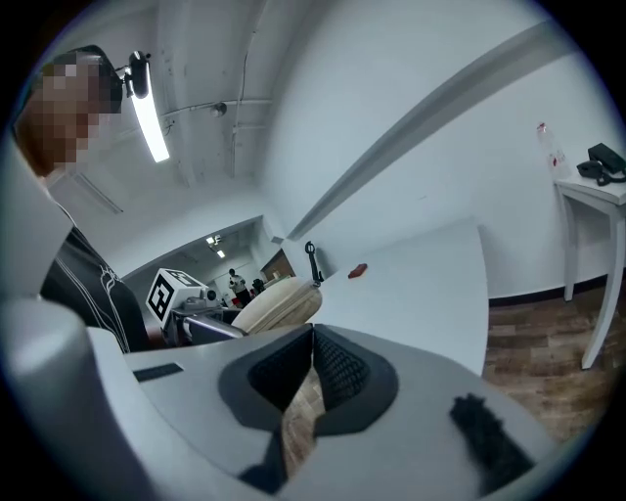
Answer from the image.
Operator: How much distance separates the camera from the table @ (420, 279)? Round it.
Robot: Somewhere near 17 inches.
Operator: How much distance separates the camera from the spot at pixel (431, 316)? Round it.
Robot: Somewhere near 10 inches.
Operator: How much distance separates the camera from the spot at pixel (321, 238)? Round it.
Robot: Somewhere near 79 inches.
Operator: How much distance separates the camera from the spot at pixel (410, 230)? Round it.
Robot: Somewhere near 41 inches.
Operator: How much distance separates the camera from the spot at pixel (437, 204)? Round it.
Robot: Somewhere near 32 inches.
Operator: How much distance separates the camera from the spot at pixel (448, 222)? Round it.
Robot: Somewhere near 31 inches.
